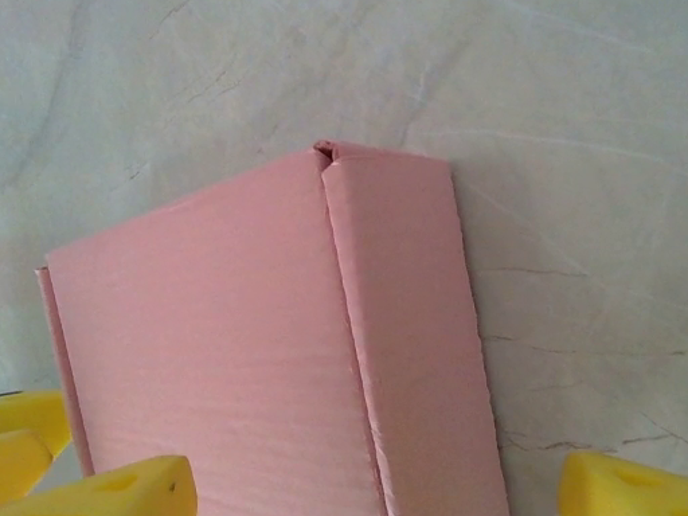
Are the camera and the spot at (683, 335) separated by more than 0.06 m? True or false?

true

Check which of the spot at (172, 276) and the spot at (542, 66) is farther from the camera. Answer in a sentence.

The spot at (172, 276) is deeper.

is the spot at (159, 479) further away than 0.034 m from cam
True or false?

true

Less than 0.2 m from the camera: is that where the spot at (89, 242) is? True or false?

true

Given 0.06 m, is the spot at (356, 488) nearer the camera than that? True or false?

false

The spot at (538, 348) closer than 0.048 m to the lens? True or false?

false

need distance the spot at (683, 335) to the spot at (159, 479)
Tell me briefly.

Estimated: 0.098 m.

